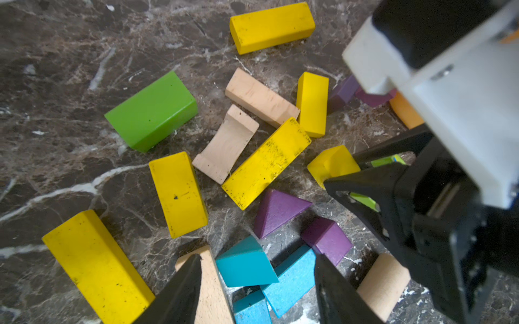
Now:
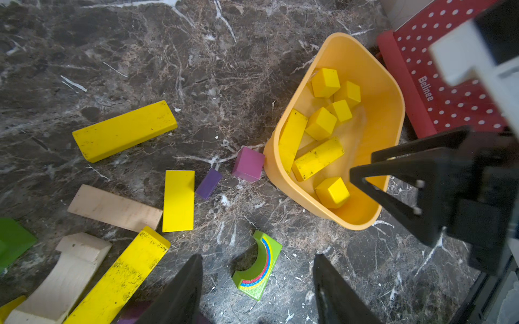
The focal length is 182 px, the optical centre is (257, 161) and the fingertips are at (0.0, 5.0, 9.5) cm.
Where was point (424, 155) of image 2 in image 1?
out of view
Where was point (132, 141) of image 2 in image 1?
[278, 37]
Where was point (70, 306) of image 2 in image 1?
[229, 170]
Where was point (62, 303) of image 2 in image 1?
[223, 166]
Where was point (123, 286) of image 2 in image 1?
[271, 165]
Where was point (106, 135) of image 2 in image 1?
[258, 25]
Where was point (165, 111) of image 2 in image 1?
[306, 12]
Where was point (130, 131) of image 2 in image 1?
[276, 26]
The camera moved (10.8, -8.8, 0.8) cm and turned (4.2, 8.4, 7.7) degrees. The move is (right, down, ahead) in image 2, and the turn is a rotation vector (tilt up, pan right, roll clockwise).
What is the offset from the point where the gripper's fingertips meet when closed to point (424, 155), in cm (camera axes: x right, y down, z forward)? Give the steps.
In image 1: out of view, so can't triangulate
Estimated depth ≈ 13.5 cm
Right of the camera = (x - centre x) × depth / focal length = (424 - 257) × 13.5 / 182 = 12.4 cm
Down from the camera = (y - centre y) × depth / focal length = (155 - 161) × 13.5 / 182 = -0.4 cm
From the fingertips = (right, down, depth) - fingertips = (12.4, -0.4, 13.5) - (0.0, 5.0, 9.5) = (12.4, -5.4, 4.0) cm
If I closed now, would that point be between the fingertips? no
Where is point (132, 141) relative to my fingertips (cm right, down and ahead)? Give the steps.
In image 1: (278, 37)
Lens distortion: small
Without the rotation = (278, 37) rotated by (-4.2, -8.4, -7.7) degrees = (236, 56)
Shift in x = 236 - 132 = 104 px
Pixels from centre = 236 - 257 = -21 px
Depth = (focal length × move right - pixels from centre × move ahead) / shift = (182 × 10.8 - (-21) × 0.8) / 104 = (1965.6 - (-16.8)) / 104 = 1982.4 / 104 = 19.1 cm
Right of the camera = (x - centre x) × depth / focal length = (132 - 257) × 19.1 / 182 = -13.1 cm
Down from the camera = (y - centre y) × depth / focal length = (141 - 161) × 19.1 / 182 = -2.1 cm
From the fingertips = (right, down, depth) - fingertips = (-13.1, -2.1, 19.1) - (0.0, 5.0, 9.5) = (-13.1, -7.1, 9.6) cm
If I closed now, would that point be between the fingertips? no
